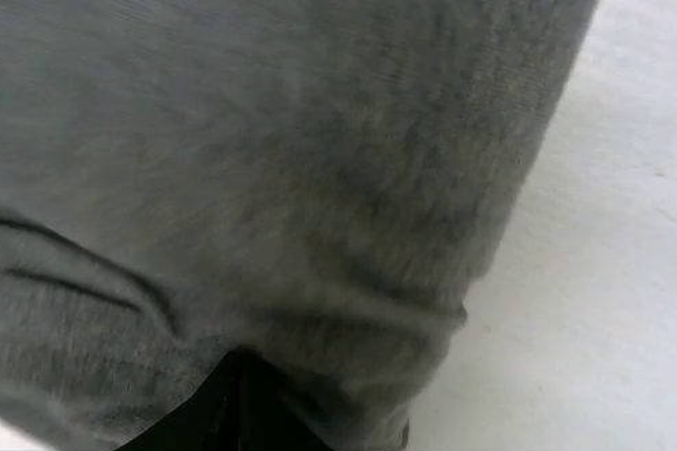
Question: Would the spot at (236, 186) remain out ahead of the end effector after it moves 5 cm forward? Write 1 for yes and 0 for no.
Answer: 0

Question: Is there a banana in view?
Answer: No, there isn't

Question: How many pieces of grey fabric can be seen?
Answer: One

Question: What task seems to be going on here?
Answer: A gripper seems to be handling a piece of grey cloth on a white surface.

